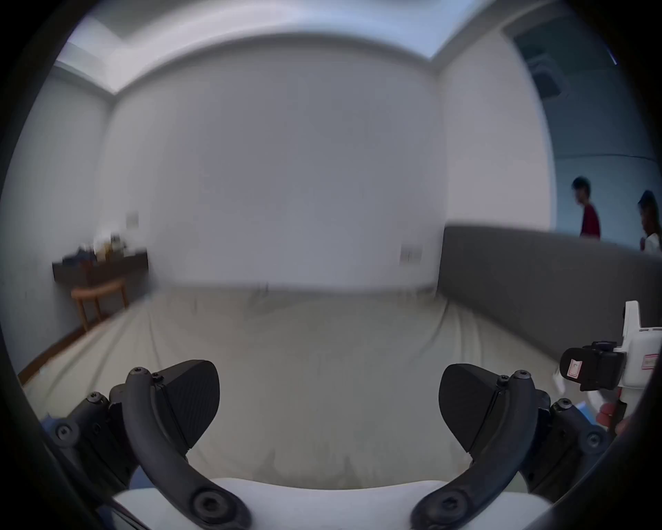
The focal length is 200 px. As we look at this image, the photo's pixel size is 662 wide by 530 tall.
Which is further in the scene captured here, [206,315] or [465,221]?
[465,221]

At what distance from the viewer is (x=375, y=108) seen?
3.493 ft

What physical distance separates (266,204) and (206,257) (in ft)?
1.80

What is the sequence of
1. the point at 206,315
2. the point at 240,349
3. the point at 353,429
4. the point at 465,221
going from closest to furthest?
the point at 353,429
the point at 240,349
the point at 206,315
the point at 465,221

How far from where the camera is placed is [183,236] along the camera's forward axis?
111.1cm

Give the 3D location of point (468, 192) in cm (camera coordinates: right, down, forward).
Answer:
(89.2, -47.9, 101.8)

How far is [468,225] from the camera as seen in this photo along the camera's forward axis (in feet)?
3.35

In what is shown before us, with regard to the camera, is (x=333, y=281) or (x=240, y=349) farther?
(x=333, y=281)

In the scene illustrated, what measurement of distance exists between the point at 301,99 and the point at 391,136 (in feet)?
2.19

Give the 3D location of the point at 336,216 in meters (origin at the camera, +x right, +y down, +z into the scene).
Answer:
(0.031, -0.308, 1.207)

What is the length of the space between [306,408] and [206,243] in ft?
3.89

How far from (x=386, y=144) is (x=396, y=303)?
1049 mm

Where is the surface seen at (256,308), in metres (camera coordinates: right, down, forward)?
(-0.389, 0.221, 0.957)

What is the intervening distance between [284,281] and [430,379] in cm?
100.4

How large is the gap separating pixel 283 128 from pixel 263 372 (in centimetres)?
132.5

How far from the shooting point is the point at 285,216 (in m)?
1.17

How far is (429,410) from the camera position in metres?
0.38

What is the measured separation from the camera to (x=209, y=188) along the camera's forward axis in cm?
107.4

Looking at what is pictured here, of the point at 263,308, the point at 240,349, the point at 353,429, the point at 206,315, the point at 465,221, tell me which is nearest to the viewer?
the point at 353,429

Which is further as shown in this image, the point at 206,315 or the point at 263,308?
the point at 263,308

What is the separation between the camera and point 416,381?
495 mm

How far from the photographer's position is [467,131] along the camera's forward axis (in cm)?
91.0

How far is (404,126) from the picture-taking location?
1.11 m
